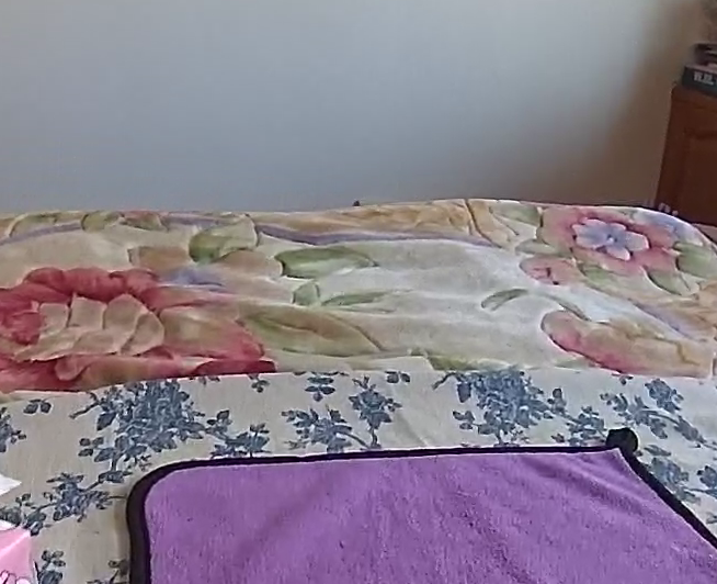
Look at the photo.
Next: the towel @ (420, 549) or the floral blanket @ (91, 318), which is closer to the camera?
The towel.
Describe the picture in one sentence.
A purple cloth with dark edging lies on a cream fabric with blue flowers, in front of a colourful floral blanket and a plain pale wall.
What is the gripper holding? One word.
Nothing
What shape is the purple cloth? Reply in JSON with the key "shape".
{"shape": "rectangular"}
